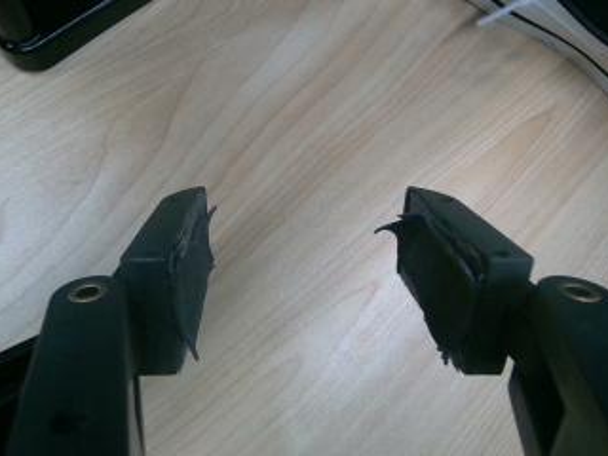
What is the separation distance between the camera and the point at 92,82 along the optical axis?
0.183 metres

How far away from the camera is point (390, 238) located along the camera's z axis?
198 mm

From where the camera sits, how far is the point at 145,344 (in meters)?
0.080

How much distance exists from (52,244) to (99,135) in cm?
5.2

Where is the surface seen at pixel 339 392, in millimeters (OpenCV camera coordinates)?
(15, 70, 177)

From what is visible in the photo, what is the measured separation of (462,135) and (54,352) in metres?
0.211

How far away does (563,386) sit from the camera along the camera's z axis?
0.208 ft

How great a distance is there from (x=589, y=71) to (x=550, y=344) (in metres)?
0.237

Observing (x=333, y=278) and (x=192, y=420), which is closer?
(x=192, y=420)

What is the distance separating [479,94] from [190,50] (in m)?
0.153

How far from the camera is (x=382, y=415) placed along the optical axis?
179mm

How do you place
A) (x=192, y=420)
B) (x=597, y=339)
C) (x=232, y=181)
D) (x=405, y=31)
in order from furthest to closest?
(x=405, y=31)
(x=232, y=181)
(x=192, y=420)
(x=597, y=339)

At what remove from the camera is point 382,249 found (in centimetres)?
19.6

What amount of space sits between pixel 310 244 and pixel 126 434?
0.471 feet

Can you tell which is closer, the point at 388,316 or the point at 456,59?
the point at 388,316

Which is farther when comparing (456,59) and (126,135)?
(456,59)

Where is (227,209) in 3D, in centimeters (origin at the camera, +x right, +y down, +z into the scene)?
(-3.5, -0.8, 18.4)

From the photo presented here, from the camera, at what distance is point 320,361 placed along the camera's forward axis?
178 mm

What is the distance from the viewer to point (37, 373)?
5.5cm

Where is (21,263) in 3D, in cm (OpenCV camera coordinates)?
(-11.5, 1.4, 16.0)

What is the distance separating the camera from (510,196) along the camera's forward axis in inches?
8.56

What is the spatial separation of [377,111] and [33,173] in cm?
16.3

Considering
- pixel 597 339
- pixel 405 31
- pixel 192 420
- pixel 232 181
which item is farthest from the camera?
pixel 405 31
